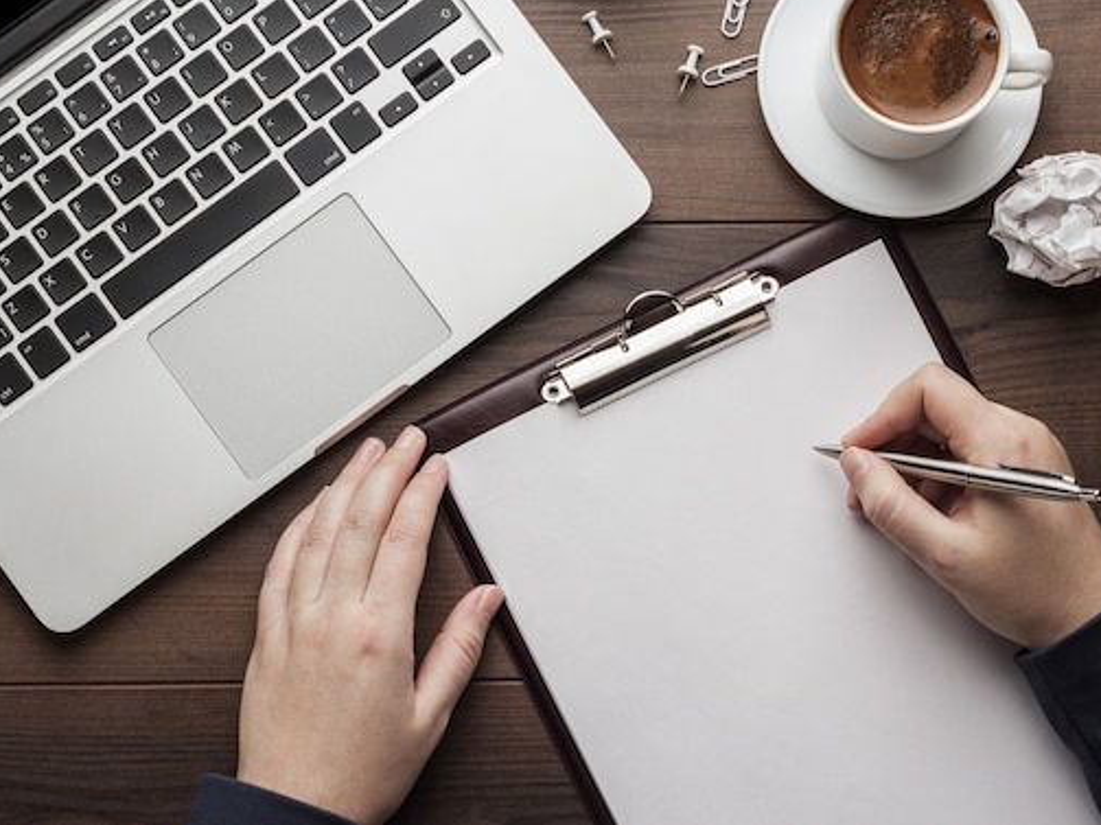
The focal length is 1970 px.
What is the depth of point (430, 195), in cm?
84.9
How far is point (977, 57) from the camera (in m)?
0.822
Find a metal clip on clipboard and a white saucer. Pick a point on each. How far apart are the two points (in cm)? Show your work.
Metal clip on clipboard: at (662, 340), depth ≈ 85.2 cm
White saucer: at (848, 160), depth ≈ 85.9 cm
Offset across the image ≈ 11.3 cm
Depth offset = 85.9 − 85.2 = 0.7 cm
Distance = √(offset across the image² + depth offset²) = √(11.3² + 0.7²) = 11.3 cm
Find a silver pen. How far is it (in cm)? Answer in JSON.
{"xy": [983, 475], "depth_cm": 80.3}
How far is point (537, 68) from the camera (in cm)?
85.4
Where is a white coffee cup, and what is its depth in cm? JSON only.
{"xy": [918, 62], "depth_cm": 82.5}
